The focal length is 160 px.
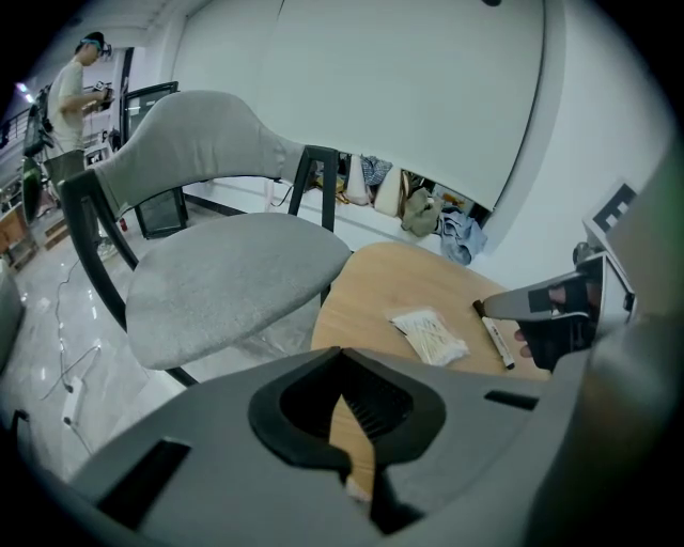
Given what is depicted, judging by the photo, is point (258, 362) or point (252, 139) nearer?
point (252, 139)

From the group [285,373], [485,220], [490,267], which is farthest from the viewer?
[485,220]

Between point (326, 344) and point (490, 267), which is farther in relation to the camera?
point (490, 267)

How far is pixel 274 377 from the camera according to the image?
0.220 ft

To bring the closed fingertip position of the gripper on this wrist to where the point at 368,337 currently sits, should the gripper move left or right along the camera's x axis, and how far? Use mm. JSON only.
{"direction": "right", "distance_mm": 25}

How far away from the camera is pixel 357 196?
78.4 centimetres

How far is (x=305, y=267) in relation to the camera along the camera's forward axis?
262 millimetres

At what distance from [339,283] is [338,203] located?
0.712 m

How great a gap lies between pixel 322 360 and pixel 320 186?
98.0 centimetres

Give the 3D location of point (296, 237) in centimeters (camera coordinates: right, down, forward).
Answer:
(-9.4, -7.1, 33.7)

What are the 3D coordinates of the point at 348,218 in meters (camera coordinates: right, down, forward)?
(0.046, -0.289, 0.872)

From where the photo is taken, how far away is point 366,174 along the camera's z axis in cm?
71.9

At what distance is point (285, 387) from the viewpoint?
6.0cm

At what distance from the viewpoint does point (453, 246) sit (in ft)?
2.436

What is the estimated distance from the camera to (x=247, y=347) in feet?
1.717

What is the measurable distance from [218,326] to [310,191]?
0.888 metres

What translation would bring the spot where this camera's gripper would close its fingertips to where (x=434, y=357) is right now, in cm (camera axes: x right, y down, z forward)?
(10.3, 4.9, 5.2)

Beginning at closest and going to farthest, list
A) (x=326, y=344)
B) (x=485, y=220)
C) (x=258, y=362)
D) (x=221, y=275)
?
1. (x=326, y=344)
2. (x=221, y=275)
3. (x=258, y=362)
4. (x=485, y=220)

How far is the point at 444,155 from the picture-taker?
2.234 feet

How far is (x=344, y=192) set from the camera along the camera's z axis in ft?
2.815

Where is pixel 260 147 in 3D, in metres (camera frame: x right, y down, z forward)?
(-0.230, -0.353, 0.371)

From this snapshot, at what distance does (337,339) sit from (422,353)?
103 millimetres

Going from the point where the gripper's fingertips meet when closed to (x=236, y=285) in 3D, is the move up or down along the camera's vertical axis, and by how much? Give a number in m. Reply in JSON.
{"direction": "up", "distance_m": 0.032}

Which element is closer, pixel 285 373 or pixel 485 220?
pixel 285 373

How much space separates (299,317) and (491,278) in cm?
108.1

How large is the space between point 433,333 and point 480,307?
17.7 centimetres

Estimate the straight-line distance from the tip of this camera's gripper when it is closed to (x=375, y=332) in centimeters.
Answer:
9.1
